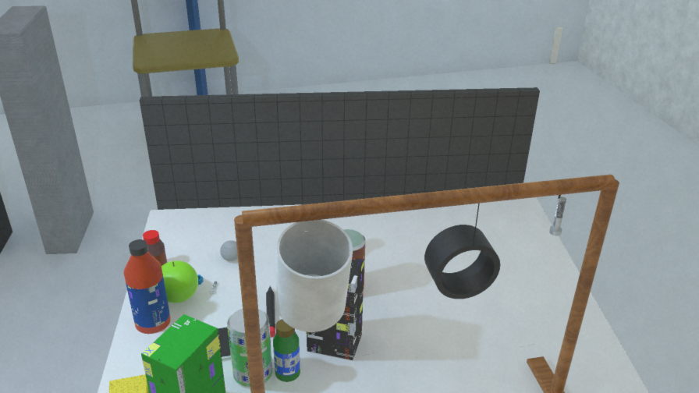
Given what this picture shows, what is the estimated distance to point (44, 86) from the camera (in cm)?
222.4

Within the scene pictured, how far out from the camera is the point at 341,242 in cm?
82.4

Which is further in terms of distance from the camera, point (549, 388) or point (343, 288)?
point (549, 388)

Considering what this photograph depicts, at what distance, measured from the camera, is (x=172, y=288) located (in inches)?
48.89

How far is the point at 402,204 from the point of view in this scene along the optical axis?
82.4 cm

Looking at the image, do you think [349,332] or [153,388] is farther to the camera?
[349,332]

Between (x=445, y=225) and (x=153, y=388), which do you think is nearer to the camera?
(x=153, y=388)

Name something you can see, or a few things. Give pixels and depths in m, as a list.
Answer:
- marker [271, 310]: 1.249 m
- bolt [558, 217]: 0.890 m
- ball [228, 250]: 1.368 m
- bottle [146, 289]: 1.163 m

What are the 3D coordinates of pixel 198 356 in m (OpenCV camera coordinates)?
(-0.216, 0.230, 0.973)

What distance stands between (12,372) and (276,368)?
1270 millimetres

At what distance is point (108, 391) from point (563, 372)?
712 millimetres

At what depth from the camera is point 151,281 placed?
116.1 centimetres

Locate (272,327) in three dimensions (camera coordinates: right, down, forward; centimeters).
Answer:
(-13.7, 23.5, 121.2)

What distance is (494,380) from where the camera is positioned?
1135 mm

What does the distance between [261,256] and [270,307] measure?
178mm

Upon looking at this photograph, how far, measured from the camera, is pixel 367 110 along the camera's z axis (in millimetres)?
1585

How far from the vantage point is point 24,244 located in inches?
99.76

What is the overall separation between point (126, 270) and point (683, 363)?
5.630 feet
